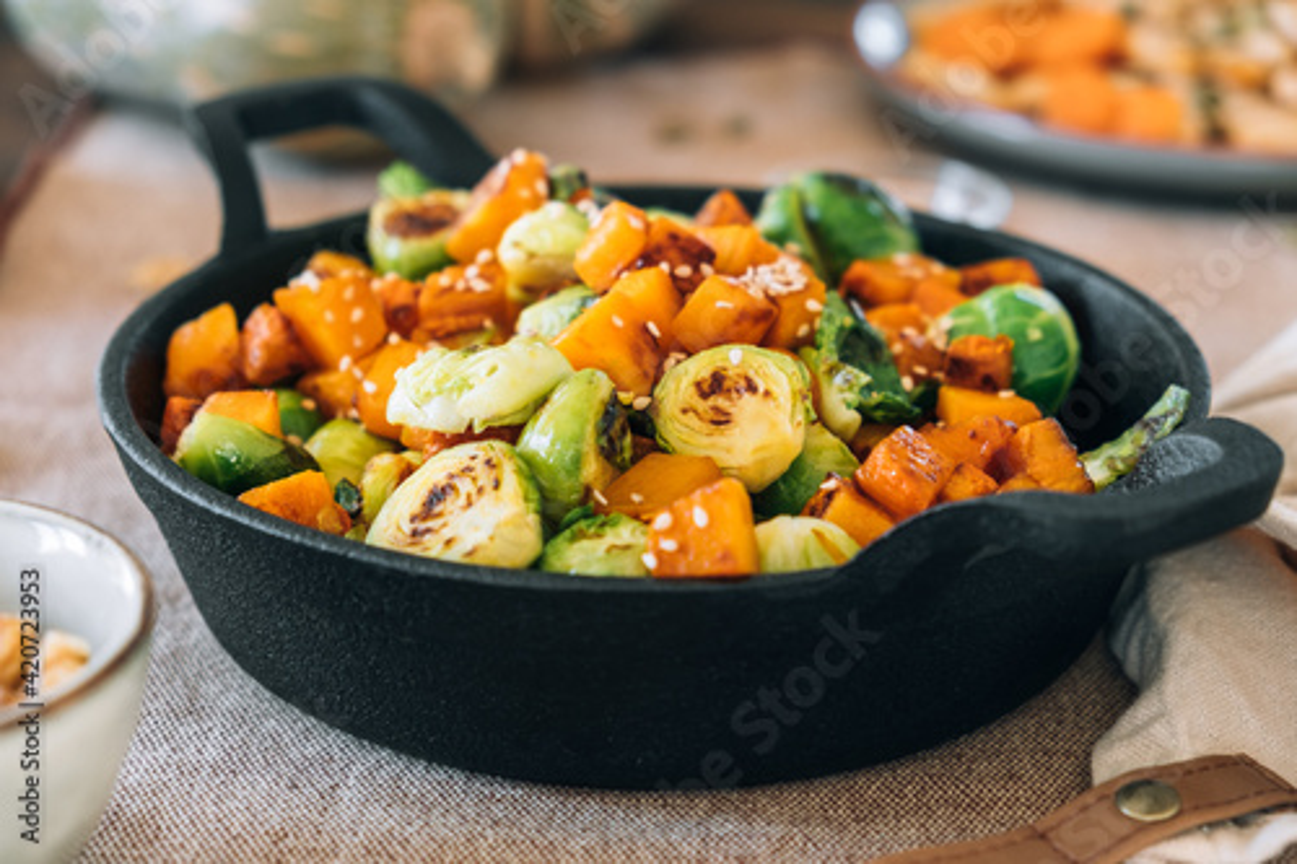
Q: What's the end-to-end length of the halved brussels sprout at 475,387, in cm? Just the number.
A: 3.5
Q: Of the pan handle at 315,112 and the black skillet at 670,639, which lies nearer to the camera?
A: black skillet
